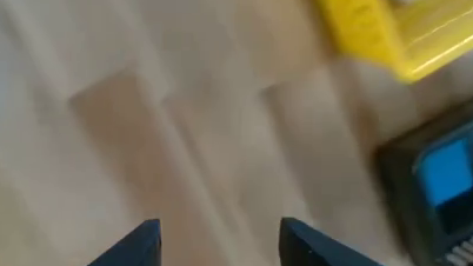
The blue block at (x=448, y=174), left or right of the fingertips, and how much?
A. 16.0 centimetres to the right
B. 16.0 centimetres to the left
A. 16.0 centimetres to the right
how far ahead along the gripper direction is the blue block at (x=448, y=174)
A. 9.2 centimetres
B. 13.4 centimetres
B. 13.4 centimetres
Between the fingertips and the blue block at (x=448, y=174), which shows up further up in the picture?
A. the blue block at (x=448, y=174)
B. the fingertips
A. the blue block at (x=448, y=174)
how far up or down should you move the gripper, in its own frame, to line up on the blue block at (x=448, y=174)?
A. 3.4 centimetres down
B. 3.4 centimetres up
A. 3.4 centimetres down
